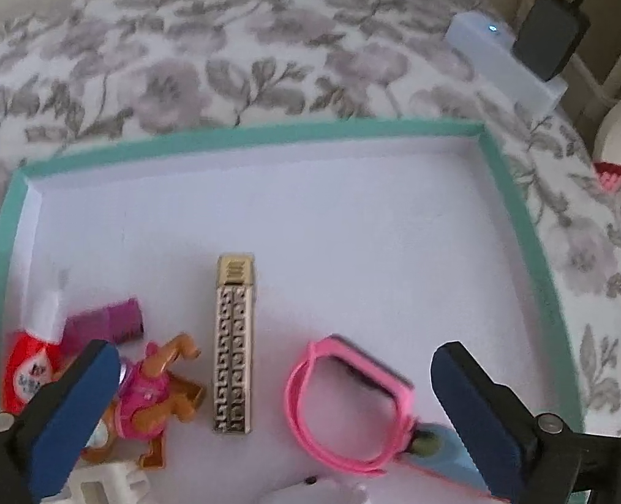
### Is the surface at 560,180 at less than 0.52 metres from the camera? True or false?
true

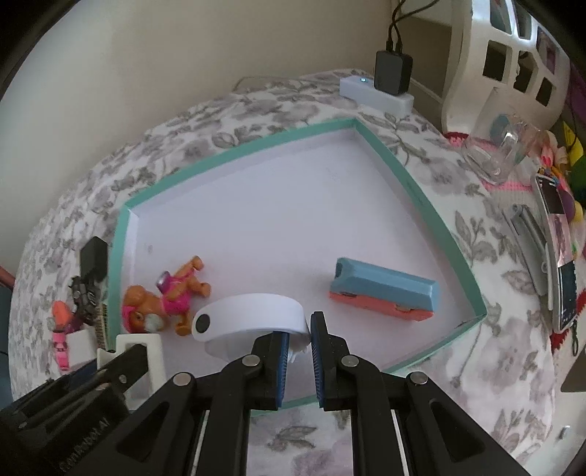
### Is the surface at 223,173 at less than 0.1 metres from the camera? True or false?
false

